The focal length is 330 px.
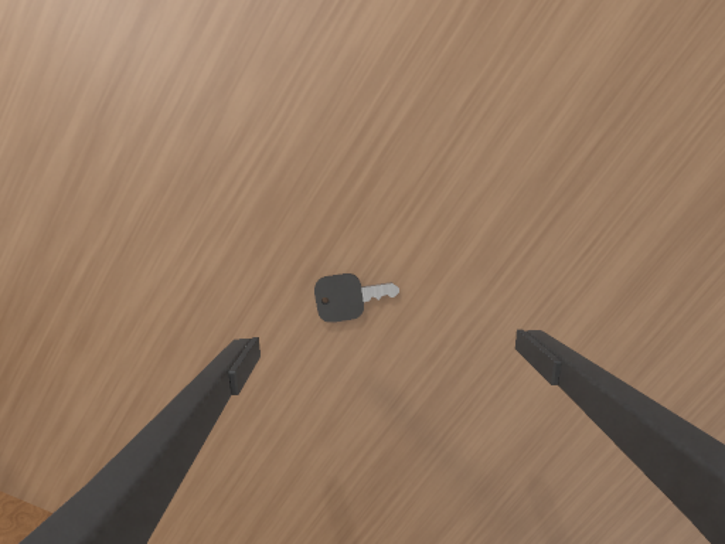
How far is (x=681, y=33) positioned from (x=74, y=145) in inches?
10.81

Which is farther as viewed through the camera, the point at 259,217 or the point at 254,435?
the point at 254,435

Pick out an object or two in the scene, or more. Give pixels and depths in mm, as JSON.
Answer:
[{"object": "key", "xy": [347, 296], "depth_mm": 164}]

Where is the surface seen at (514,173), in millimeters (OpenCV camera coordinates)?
(73, -47, 157)

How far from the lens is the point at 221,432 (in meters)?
0.182

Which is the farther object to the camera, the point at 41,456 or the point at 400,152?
the point at 41,456

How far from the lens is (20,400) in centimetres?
17.3

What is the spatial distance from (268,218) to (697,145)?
0.208 meters

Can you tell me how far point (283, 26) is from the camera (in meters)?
0.139

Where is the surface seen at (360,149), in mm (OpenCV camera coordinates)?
(-1, -56, 152)

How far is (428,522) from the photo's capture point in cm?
20.2

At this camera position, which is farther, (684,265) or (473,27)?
(684,265)

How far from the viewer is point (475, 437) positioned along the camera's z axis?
19.0cm

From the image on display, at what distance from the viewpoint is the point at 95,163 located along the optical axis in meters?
0.149

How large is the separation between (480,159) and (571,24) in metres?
0.066

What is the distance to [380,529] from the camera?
0.662 ft

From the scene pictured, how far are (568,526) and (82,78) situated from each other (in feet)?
1.162

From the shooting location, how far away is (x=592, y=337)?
7.02 inches
